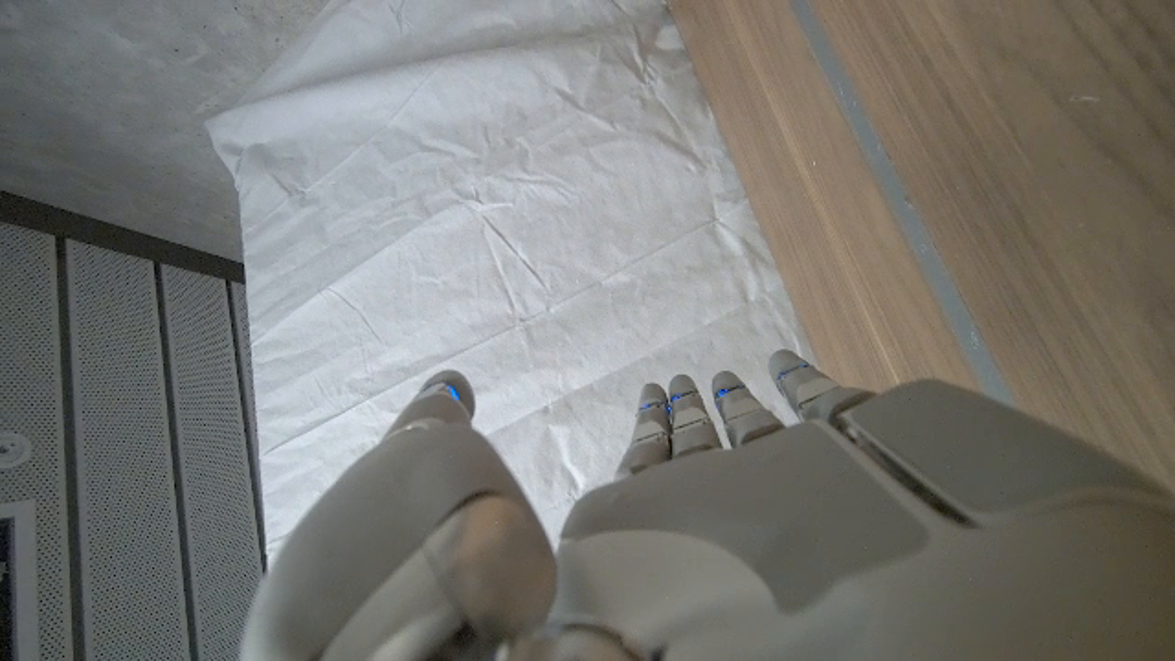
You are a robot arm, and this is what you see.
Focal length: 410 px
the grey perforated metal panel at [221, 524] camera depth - 1.185 meters.
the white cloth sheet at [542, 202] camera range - 0.577 meters.
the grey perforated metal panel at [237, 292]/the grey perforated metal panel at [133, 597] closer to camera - The grey perforated metal panel at [133, 597].
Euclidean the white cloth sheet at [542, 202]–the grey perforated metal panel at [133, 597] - 1.332 meters.
